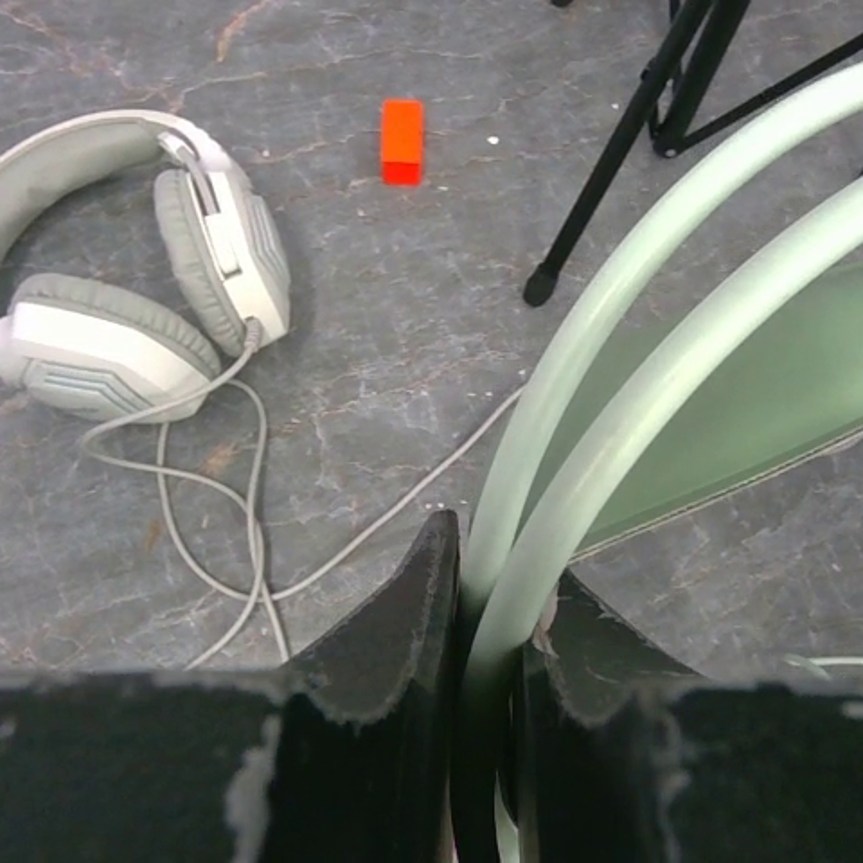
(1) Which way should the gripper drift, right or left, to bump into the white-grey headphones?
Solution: left
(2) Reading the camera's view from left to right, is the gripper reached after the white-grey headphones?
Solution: yes
